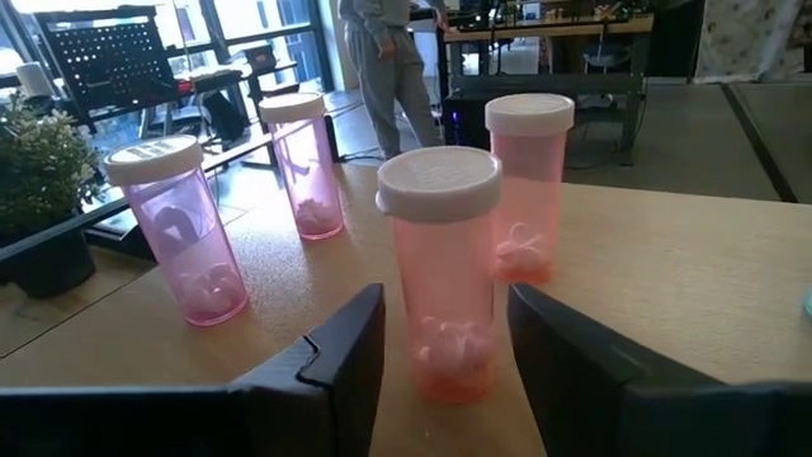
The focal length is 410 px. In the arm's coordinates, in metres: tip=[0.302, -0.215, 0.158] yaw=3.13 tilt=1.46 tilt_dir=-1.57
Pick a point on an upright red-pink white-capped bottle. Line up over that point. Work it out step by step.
Upright red-pink white-capped bottle: pixel (443, 272)
Where the gripper would land: (454, 299)
Gap right in the picture ~ -0.002 m
Gap up in the picture ~ -0.016 m (measured parallel to the ground, though from here the point appears above the landing spot)
Picture right, in the arm's axes = (cos(yaw), sin(yaw)) = (cos(3.13), sin(3.13)) = (-1.000, 0.012)
Picture up, in the arm's axes = (-sin(yaw), cos(yaw)) = (-0.012, -1.000)
Move = gap right * picture right + gap up * picture up = -0.002 * (-1.000, 0.012) + (-0.016) * (-0.012, -1.000) = (0.002, 0.016) m
New position = tip + move = (0.302, -0.215) + (0.002, 0.016) = (0.304, -0.199) m
Distance to move = sqrt(0.002**2 + 0.016**2) = 0.016 m
Lined up already (within 0.02 m)? 0.016 < 0.02, so yes
